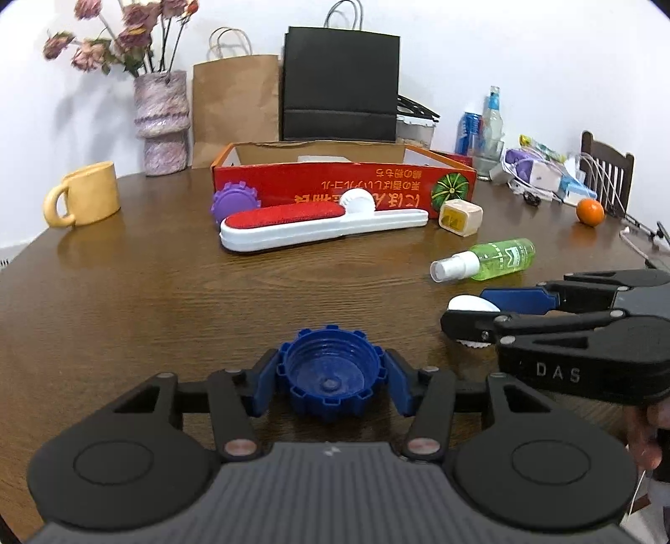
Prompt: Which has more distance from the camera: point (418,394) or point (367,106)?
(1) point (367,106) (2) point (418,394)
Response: 1

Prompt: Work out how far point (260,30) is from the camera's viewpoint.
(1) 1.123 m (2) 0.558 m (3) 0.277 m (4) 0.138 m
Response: 2

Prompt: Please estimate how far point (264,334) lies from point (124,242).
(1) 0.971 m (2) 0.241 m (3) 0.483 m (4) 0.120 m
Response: 2

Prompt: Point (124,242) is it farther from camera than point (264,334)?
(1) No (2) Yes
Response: 2

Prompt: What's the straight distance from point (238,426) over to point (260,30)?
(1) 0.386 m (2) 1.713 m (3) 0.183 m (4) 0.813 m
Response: 4

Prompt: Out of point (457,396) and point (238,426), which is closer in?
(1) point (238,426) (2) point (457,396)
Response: 1

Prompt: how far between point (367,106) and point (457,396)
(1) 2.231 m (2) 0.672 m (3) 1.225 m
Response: 2

